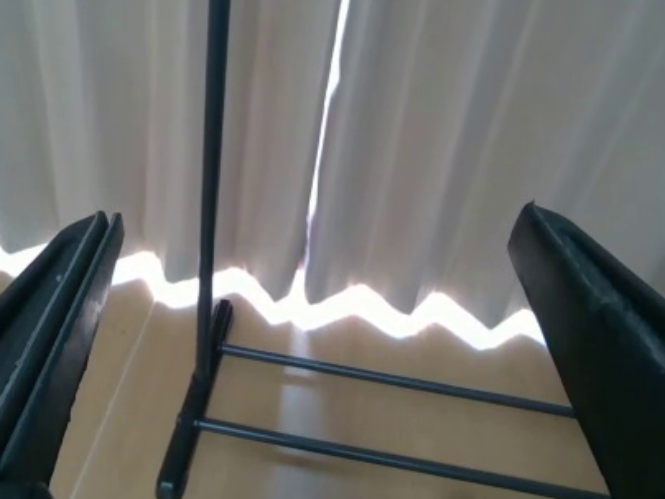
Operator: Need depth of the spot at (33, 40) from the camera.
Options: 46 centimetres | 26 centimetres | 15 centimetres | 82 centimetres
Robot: 82 centimetres
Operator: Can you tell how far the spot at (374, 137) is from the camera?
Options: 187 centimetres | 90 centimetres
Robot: 90 centimetres
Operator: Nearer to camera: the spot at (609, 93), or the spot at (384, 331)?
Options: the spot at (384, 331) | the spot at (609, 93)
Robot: the spot at (609, 93)
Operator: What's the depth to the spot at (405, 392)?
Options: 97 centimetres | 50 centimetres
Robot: 97 centimetres
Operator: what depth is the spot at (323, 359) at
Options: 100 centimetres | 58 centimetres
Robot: 100 centimetres
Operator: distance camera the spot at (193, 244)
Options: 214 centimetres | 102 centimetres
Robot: 102 centimetres
